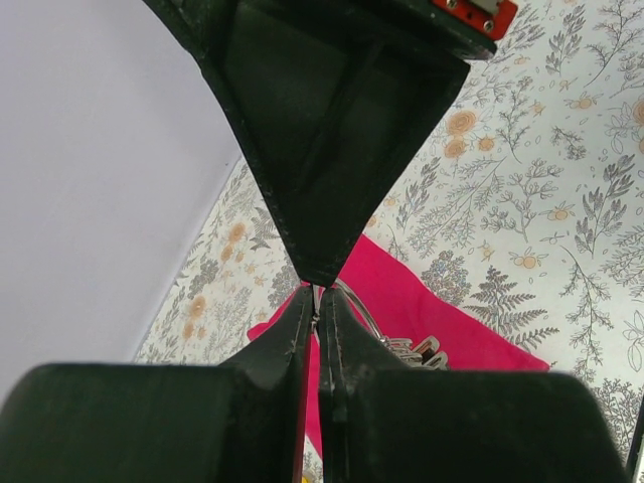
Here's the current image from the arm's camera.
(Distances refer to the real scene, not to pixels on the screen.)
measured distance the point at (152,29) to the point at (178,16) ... 72.4 cm.
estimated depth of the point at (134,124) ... 67.9 cm.
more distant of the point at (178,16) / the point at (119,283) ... The point at (119,283).
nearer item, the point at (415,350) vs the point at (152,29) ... The point at (415,350).
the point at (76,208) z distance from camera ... 63.9 cm.
